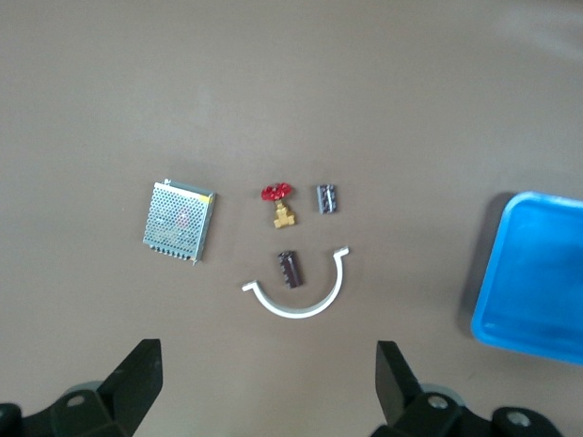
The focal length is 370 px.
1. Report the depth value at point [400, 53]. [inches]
24
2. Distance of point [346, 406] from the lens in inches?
27
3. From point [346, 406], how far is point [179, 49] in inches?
28
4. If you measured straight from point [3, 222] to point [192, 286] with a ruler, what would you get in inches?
15
